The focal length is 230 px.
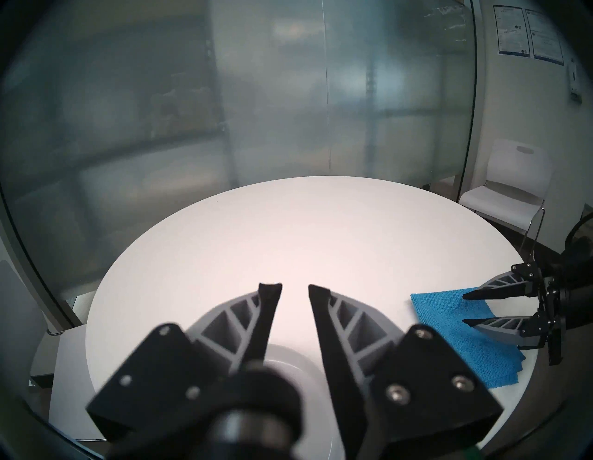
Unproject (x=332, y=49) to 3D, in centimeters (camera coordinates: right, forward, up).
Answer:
(15.9, 86.0, 75.1)

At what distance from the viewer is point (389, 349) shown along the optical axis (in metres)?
0.08

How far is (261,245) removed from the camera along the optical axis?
490mm

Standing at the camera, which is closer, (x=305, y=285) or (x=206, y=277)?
(x=305, y=285)

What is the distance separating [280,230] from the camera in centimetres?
54.5

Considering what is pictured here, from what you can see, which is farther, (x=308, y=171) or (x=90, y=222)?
(x=308, y=171)

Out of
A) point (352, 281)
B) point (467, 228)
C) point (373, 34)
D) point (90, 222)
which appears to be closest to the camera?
point (352, 281)

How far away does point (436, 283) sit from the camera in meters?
0.35

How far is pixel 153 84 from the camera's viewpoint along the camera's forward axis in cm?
66.7

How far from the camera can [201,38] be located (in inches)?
26.22

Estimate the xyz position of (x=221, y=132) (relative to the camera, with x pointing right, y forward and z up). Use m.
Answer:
(-0.282, 0.837, 0.368)

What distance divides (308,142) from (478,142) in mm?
1492

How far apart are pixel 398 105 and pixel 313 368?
1.31m

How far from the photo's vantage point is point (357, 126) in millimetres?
1074

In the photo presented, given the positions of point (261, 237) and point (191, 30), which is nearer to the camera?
point (261, 237)

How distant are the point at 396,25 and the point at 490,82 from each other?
3.320 ft

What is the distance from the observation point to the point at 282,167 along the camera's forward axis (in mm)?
1009

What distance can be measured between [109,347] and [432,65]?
1751 millimetres

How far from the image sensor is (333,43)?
2.785 feet

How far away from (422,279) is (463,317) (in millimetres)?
93

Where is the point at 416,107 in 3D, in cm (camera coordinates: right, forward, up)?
(69.4, 118.8, 69.2)

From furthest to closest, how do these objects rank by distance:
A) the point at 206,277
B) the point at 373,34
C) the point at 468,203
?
the point at 468,203 → the point at 373,34 → the point at 206,277

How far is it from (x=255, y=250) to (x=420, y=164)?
4.489ft
